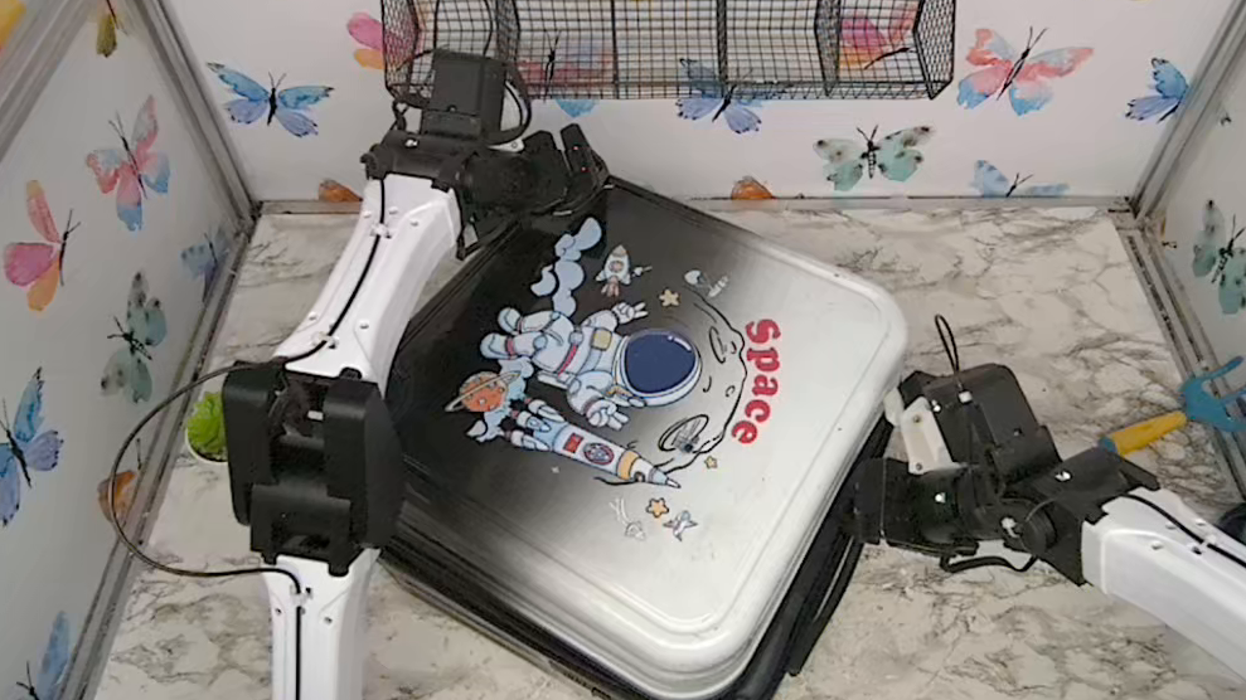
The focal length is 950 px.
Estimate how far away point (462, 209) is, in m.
0.703
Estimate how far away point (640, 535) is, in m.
0.706
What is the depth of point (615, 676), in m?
0.737
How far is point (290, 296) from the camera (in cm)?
114.8
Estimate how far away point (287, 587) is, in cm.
60.4
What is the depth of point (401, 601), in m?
0.898
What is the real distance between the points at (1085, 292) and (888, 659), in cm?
53.3
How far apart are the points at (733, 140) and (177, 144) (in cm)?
66.5
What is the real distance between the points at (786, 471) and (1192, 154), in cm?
76.6
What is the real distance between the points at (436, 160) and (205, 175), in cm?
64.1
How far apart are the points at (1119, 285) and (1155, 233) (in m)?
0.167
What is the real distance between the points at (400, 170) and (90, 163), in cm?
47.8
